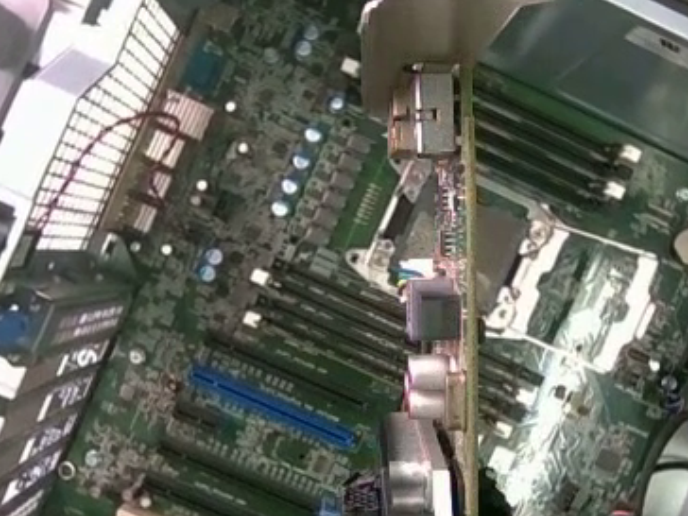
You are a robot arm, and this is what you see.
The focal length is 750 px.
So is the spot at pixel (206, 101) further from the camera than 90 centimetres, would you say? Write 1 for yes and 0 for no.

0

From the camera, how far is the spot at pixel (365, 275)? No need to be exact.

approximately 39 centimetres

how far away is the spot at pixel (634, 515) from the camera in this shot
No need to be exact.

approximately 38 centimetres

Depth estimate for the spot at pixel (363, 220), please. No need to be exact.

approximately 39 centimetres

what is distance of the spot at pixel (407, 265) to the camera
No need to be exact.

approximately 37 centimetres

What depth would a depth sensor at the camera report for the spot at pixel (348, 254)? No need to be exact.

approximately 39 centimetres

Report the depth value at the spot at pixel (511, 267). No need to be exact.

approximately 38 centimetres

